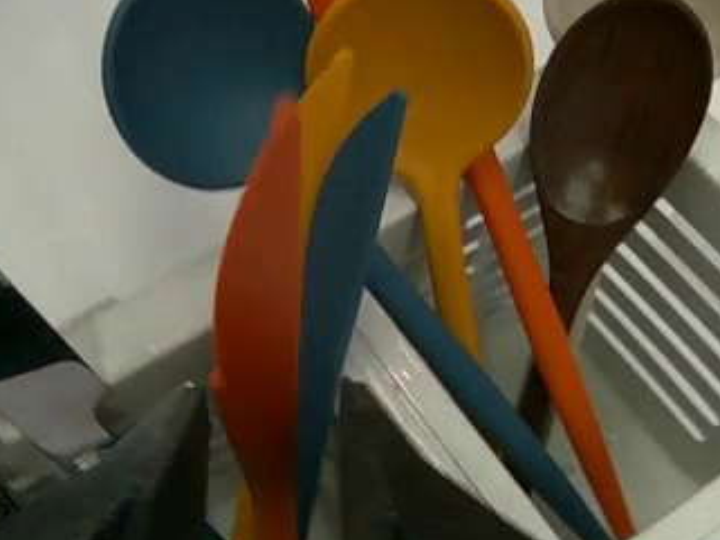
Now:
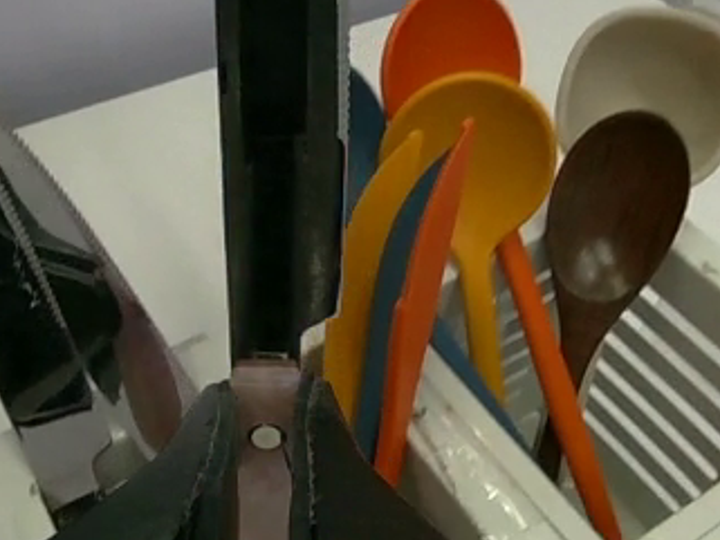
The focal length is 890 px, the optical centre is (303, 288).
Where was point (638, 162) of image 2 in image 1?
[643, 57]
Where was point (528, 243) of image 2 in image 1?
[506, 160]
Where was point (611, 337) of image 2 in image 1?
[619, 254]
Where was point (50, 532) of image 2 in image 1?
out of view
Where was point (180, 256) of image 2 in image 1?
hidden
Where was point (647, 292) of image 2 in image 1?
[660, 204]
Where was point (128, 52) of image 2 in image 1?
out of view
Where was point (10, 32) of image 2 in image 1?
out of view
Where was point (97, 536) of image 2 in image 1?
on the gripper
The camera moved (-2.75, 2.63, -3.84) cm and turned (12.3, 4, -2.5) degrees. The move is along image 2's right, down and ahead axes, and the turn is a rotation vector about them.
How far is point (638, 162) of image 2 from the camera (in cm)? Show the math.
Same point in image 1: (643, 57)
Lens distortion: small
Without the rotation = (643, 57) rotated by (-12.3, -4, 2.5) degrees = (570, 269)
Parallax in y = 269 - 162 = 107 px
Pixels from centre = 269 - 288 = -19 px
Depth = (focal length × move down - pixels from centre × move ahead) / parallax = (890 × 2.63 - (-19) × (-3.84)) / 107 = (2340.7 - 72.96) / 107 = 2267.74 / 107 = 21.2 cm
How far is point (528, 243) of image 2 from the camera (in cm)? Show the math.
Same point in image 1: (506, 160)
Lens distortion: small
Without the rotation = (506, 160) rotated by (-12.3, -4, 2.5) degrees = (441, 360)
Parallax in y = 360 - 243 = 117 px
Pixels from centre = 360 - 288 = 72 px
Depth = (focal length × move down - pixels from centre × move ahead) / parallax = (890 × 2.63 - 72 × (-3.84)) / 117 = (2340.7 - (-276.48)) / 117 = 2617.18 / 117 = 22.4 cm
